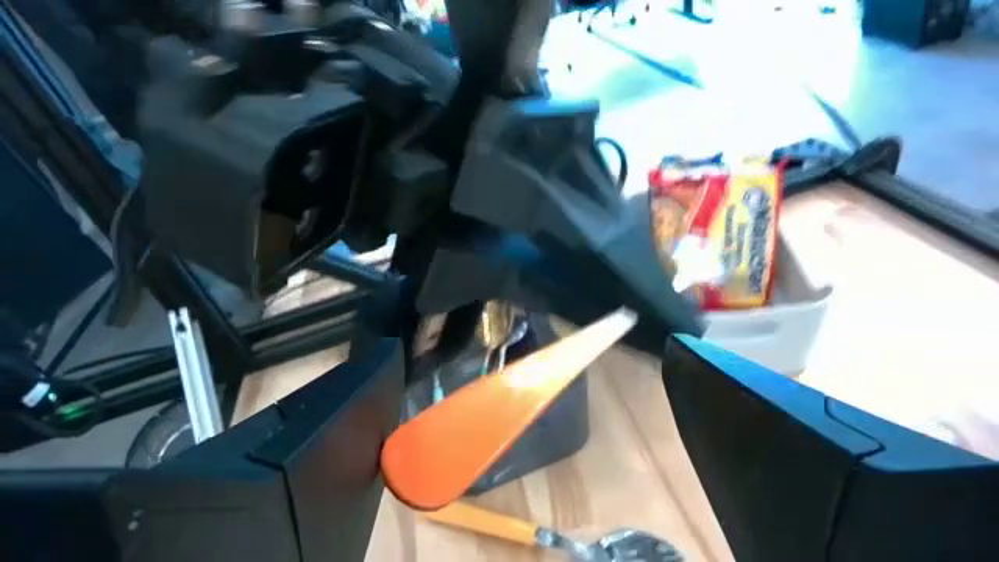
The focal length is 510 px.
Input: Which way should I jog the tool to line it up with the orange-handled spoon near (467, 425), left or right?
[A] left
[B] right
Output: [A] left
